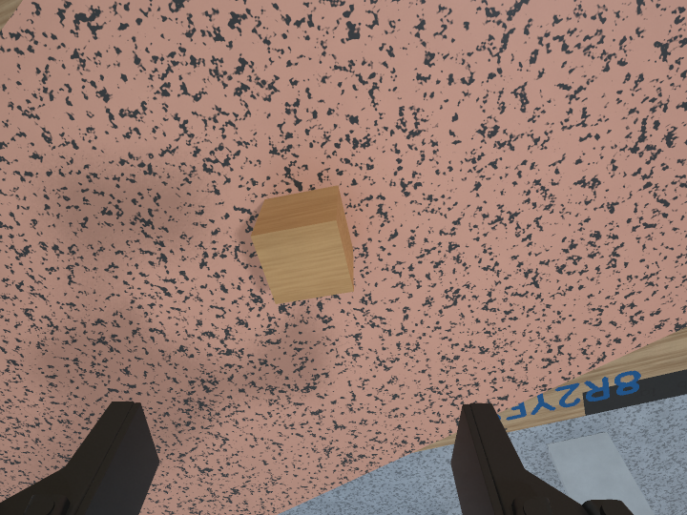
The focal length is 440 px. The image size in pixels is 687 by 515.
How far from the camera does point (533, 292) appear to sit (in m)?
0.255

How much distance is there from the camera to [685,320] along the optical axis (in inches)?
10.44

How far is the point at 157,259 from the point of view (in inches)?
9.68

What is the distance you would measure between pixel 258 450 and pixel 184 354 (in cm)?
10.7

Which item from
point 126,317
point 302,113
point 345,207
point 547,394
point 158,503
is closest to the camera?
point 302,113

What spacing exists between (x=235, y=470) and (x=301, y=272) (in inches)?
9.05

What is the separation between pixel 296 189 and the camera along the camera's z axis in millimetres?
223

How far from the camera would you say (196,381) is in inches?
11.71

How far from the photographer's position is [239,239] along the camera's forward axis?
0.238m

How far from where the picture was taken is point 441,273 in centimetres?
24.9

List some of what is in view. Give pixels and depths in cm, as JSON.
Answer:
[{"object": "block", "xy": [304, 245], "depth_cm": 19.5}]

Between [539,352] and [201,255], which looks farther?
[539,352]

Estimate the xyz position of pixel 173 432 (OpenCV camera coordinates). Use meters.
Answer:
(-0.126, 0.129, 0.326)

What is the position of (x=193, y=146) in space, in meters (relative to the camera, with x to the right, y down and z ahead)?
(-0.072, -0.053, 0.211)

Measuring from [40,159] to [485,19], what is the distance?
0.215 metres

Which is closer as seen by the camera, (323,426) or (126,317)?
(126,317)

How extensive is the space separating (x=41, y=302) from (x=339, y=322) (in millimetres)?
178

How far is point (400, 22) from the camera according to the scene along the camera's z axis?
183 millimetres
